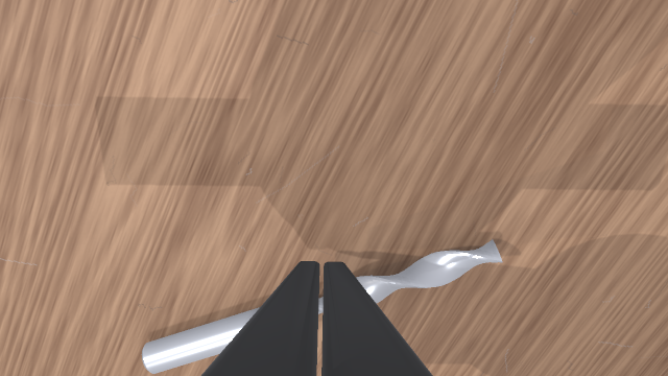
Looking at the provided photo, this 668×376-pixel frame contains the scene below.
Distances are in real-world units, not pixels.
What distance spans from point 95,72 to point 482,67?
8.4 centimetres

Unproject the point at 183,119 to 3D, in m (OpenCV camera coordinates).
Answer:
(-0.034, -0.015, 0.137)

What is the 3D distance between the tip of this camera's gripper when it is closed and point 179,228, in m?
0.04

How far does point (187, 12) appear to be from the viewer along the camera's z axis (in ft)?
0.42

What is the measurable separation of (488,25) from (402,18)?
0.061 feet

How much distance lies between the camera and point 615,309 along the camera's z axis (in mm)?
162

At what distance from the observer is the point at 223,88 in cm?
13.5

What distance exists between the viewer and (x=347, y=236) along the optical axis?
0.496 feet

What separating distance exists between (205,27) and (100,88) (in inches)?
1.07

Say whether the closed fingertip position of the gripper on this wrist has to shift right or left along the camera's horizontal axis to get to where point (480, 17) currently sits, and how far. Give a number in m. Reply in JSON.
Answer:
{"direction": "right", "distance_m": 0.034}

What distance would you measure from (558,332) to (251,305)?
83 mm

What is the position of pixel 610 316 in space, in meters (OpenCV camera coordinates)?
(0.073, 0.034, 0.163)

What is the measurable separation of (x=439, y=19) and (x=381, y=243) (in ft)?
0.18

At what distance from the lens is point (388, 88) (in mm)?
136

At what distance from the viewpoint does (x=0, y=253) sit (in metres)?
0.15

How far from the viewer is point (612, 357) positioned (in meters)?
0.17

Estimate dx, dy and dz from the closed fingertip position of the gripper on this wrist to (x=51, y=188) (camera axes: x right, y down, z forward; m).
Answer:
(-0.063, -0.019, 0.000)

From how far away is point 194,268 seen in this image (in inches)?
6.06

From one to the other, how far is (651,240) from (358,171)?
7.6 cm

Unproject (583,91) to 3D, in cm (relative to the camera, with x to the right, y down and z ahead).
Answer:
(5.6, -2.2, 13.7)

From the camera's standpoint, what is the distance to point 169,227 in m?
0.15
